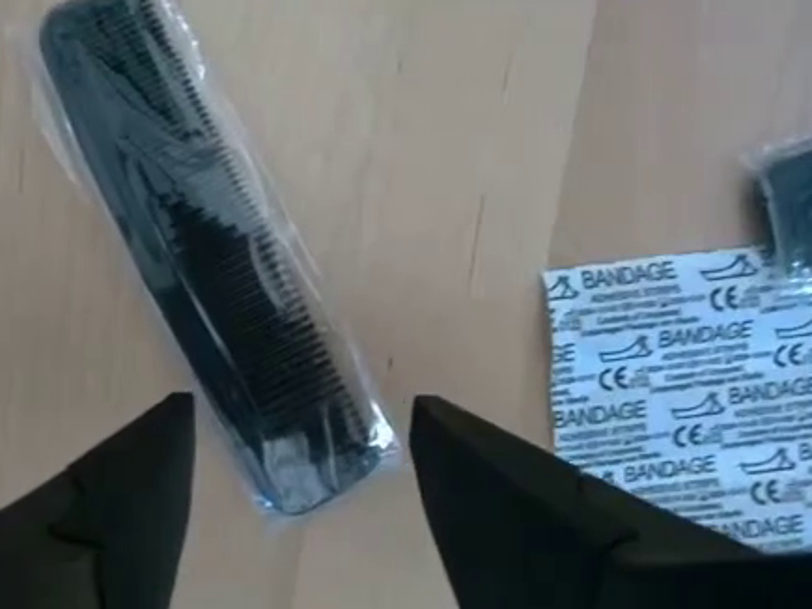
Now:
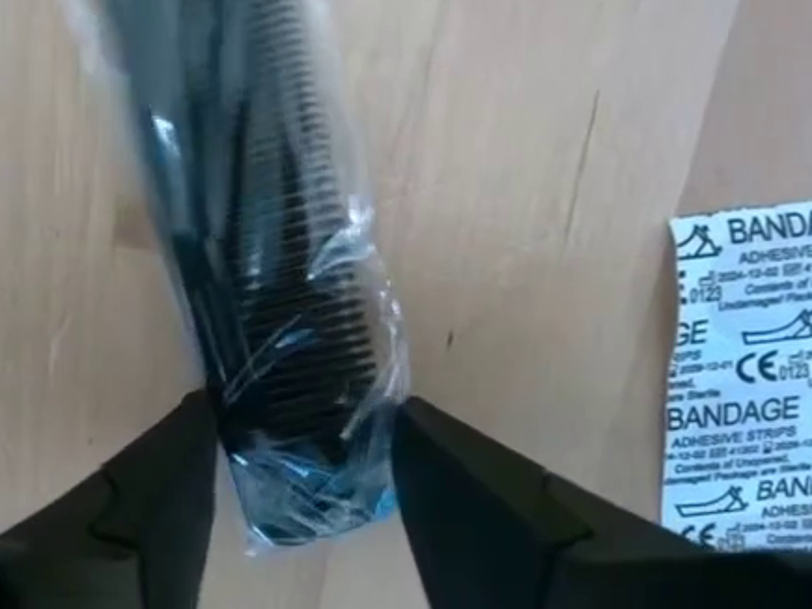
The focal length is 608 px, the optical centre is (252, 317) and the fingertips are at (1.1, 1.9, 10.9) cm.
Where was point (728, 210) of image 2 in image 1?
[581, 265]
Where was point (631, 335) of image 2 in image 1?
[521, 356]
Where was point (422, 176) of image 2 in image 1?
[364, 242]
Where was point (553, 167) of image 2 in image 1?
[457, 234]
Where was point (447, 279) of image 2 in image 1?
[386, 314]
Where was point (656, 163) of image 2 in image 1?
[527, 234]
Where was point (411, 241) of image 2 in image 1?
[359, 288]
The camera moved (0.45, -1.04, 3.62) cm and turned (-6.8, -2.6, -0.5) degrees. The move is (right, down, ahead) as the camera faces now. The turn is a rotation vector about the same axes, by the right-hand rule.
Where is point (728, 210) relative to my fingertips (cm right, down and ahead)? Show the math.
Match in image 1: (581, 265)
Lens distortion: small
With the camera's turn undone = (581, 265) rotated by (6.8, 2.6, 0.5) degrees = (625, 192)
Shift in x = 625 - 728 = -103 px
Pixels from centre = 625 - 252 = 373 px
Depth = (focal length × move right - pixels from centre × move ahead) / shift = (608 × 0.45 - 373 × 3.62) / (-103) = (273.6 - 1350.26) / (-103) = -1076.66 / (-103) = 10.5 cm
Right of the camera = (x - centre x) × depth / focal length = (728 - 252) × 10.5 / 608 = 8.2 cm
Down from the camera = (y - centre y) × depth / focal length = (210 - 317) × 10.5 / 608 = -1.8 cm
Offset = (right, down, depth) - fingertips = (8.2, -1.8, 10.5) - (1.1, 1.9, 10.9) = (7.1, -3.7, -0.4) cm
Would closing now pinch that exact spot? no
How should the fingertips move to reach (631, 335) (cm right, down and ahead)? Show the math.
Match in image 1: (521, 356)
Lens distortion: small
With the camera's turn undone = (521, 356) rotated by (6.8, 2.6, 0.5) degrees = (554, 286)
Shift in x = 554 - 631 = -77 px
Pixels from centre = 554 - 252 = 302 px
Depth = (focal length × move right - pixels from centre × move ahead) / shift = (608 × 0.45 - 302 × 3.62) / (-77) = (273.6 - 1093.24) / (-77) = -819.64 / (-77) = 10.6 cm
Right of the camera = (x - centre x) × depth / focal length = (631 - 252) × 10.6 / 608 = 6.6 cm
Down from the camera = (y - centre y) × depth / focal length = (335 - 317) × 10.6 / 608 = 0.3 cm
Offset = (right, down, depth) - fingertips = (6.6, 0.3, 10.6) - (1.1, 1.9, 10.9) = (5.5, -1.6, -0.3) cm
Would closing now pinch that exact spot? no
